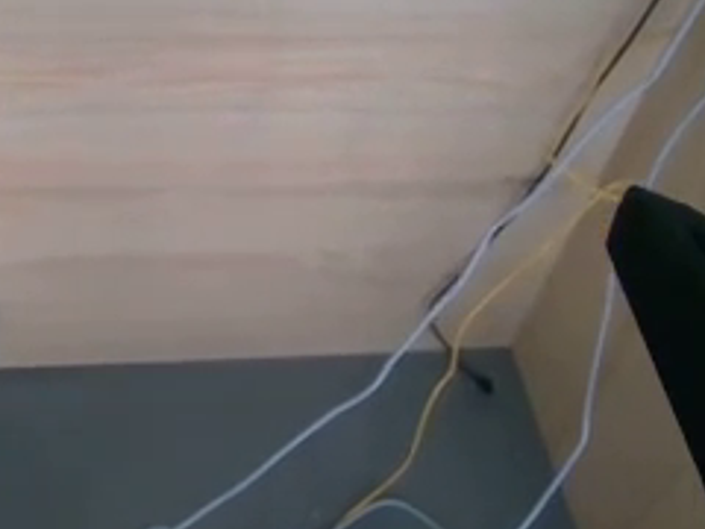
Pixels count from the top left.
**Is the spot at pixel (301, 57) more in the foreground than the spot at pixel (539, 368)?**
Yes

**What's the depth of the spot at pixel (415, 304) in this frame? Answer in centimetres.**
133.8 cm from the camera.

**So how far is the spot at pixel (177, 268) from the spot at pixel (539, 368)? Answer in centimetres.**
The distance is about 50.6 cm.

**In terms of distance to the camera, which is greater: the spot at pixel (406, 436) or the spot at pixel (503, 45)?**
Looks like the spot at pixel (406, 436).

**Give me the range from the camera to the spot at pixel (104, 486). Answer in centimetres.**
Estimated at 119.1 cm.

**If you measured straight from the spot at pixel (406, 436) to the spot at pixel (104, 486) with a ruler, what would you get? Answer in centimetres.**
About 39.9 cm apart.

